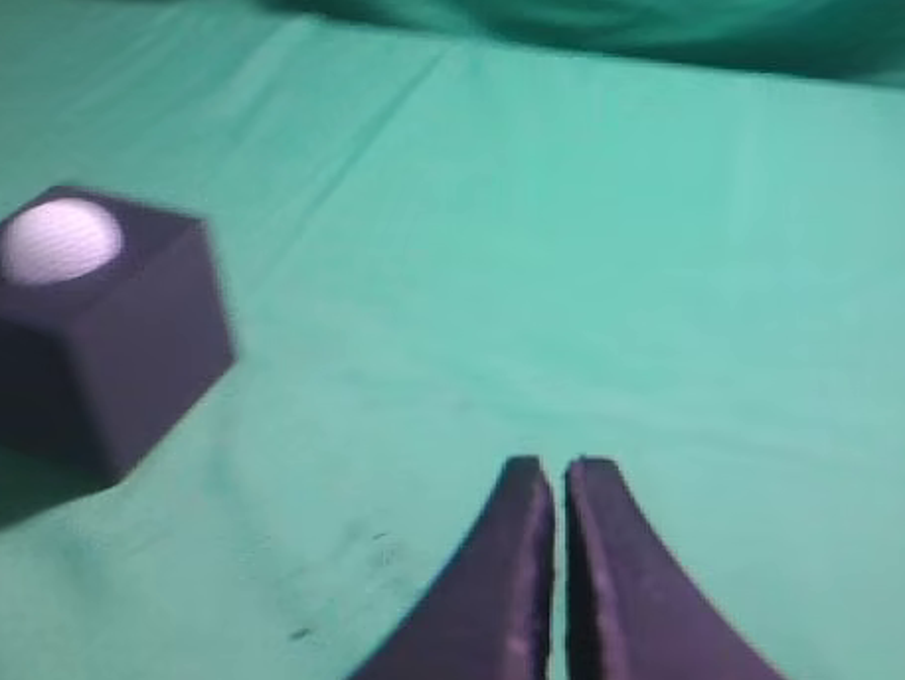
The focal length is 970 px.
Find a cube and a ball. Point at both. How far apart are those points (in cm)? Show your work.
Cube: pixel (89, 337), depth ≈ 36.5 cm
Ball: pixel (58, 240), depth ≈ 38.1 cm
Difference across the image ≈ 4.1 cm
Depth difference = 38.1 - 36.5 = 1.6 cm
Distance = √(difference across the image² + depth difference²) = √(4.1² + 1.6²) = 4.4 cm
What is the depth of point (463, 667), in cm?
7.3
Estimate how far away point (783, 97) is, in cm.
67.1
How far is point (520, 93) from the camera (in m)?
0.681
